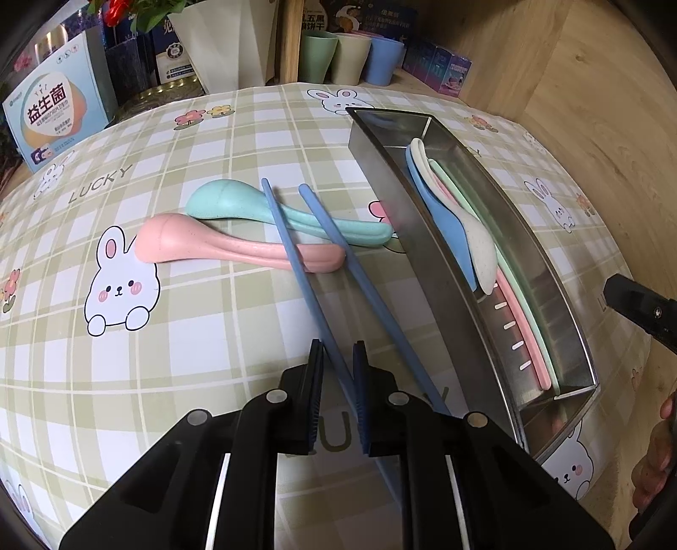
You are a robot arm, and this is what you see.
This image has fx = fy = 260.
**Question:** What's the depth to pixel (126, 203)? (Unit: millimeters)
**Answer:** 164 mm.

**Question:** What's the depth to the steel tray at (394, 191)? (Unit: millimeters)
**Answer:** 161 mm.

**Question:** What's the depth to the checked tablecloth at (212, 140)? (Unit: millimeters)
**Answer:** 213 mm.

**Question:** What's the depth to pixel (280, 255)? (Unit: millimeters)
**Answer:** 151 mm.

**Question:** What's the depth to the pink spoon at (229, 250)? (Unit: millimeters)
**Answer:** 148 mm.

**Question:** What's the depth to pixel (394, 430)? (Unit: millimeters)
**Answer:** 66 mm.

